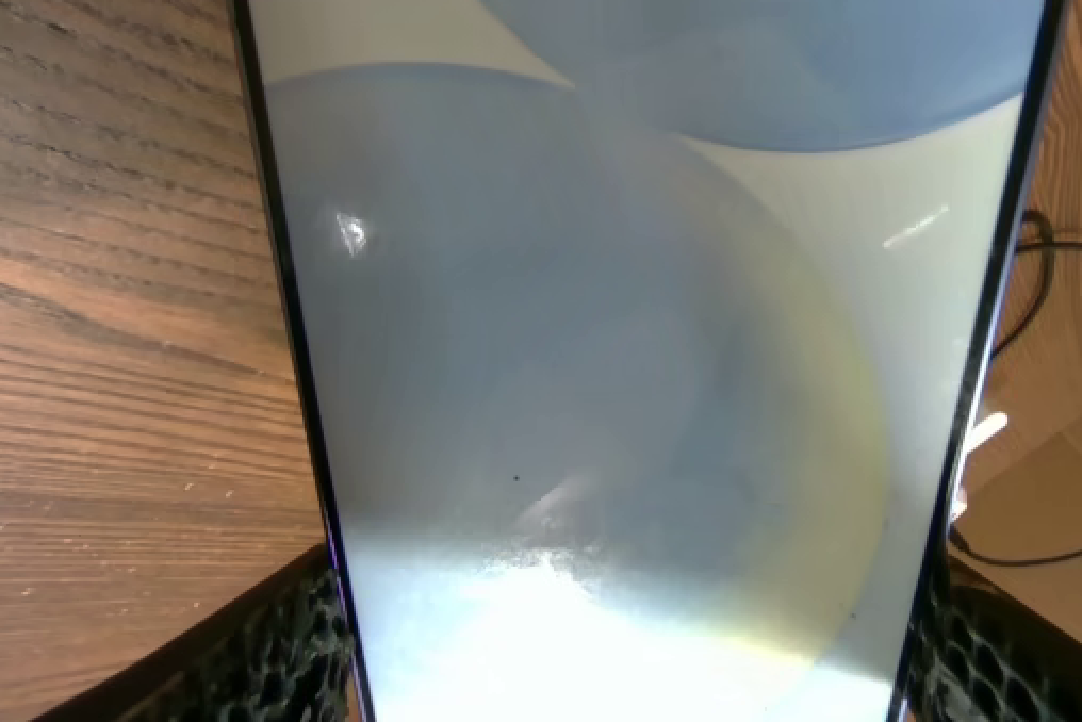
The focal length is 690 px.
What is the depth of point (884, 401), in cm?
7.3
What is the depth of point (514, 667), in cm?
8.6
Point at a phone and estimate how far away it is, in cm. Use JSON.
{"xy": [646, 171], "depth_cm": 6.4}
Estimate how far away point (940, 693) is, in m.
0.09
